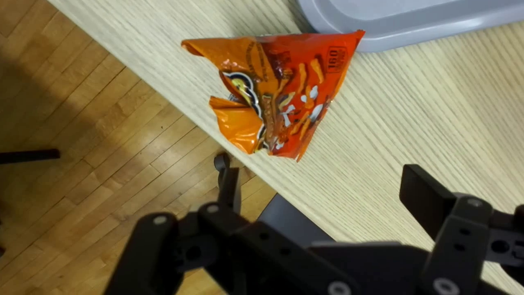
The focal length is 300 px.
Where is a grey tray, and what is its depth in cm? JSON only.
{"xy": [385, 43], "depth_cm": 21.5}
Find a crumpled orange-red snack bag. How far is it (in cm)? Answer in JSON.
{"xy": [287, 94], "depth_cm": 18.5}
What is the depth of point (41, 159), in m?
1.06
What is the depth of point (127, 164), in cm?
113.7
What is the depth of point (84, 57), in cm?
95.3
